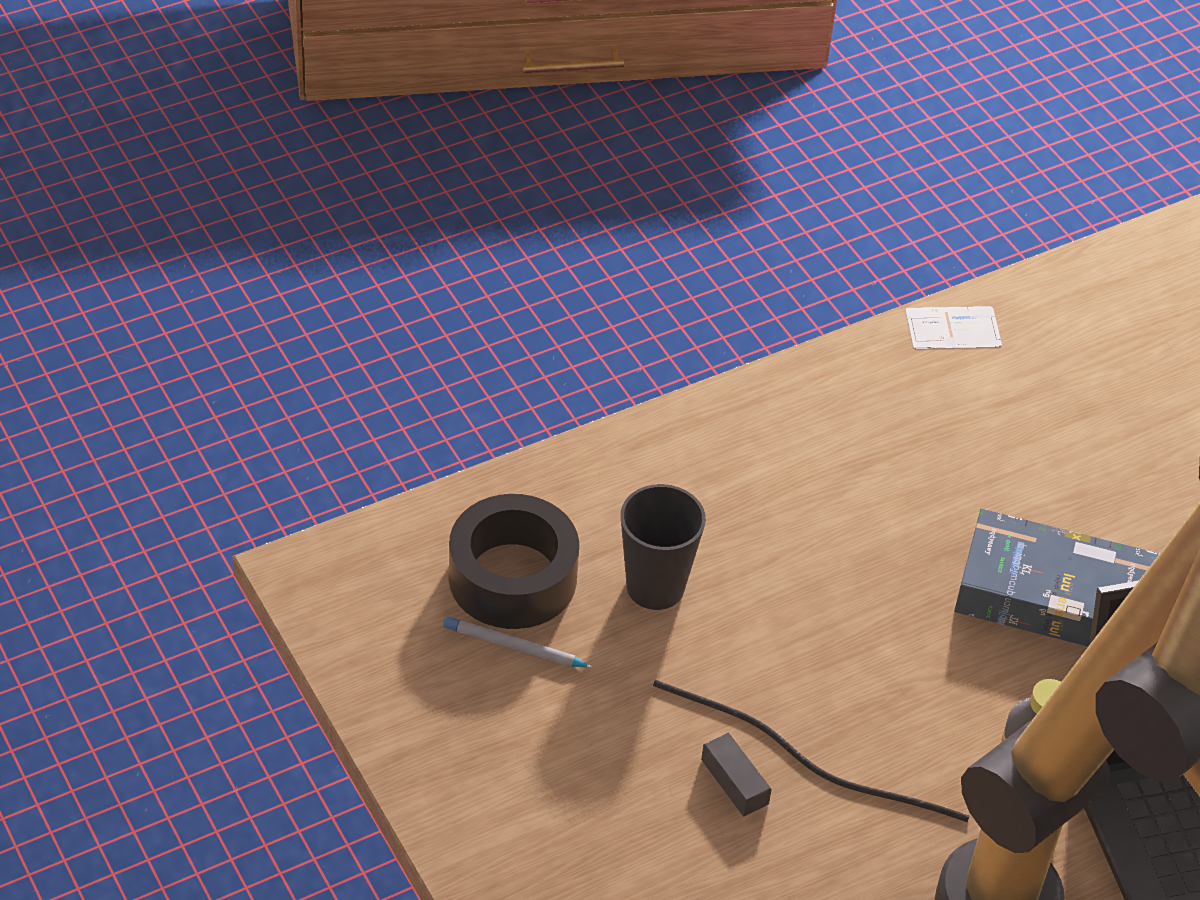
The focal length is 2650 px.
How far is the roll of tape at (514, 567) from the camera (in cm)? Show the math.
Actual span: about 12.1 cm
Edge pixels: (514, 494), (514, 628)
Span in pixels = 628 - 494 = 134 px
Depth = focal length * actual span / span in pixels = 2650 * 12.1 / 134 = 239.3 cm
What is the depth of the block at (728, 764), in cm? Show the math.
Actual span: about 6.9 cm
Edge pixels: (711, 741), (761, 807)
Span in pixels = sqrt((761 - 711)^2 + (807 - 741)^2) = 83 px
Depth = focal length * actual span / span in pixels = 2650 * 6.9 / 83 = 220.3 cm
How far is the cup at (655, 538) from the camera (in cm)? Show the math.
Actual span: about 10.9 cm
Edge pixels: (636, 603), (672, 486)
Span in pixels = sqrt((672 - 636)^2 + (603 - 486)^2) = 122 px
Depth = focal length * actual span / span in pixels = 2650 * 10.9 / 122 = 236.8 cm
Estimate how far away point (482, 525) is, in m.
2.312
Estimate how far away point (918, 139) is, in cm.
388.9
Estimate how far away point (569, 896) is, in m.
2.115
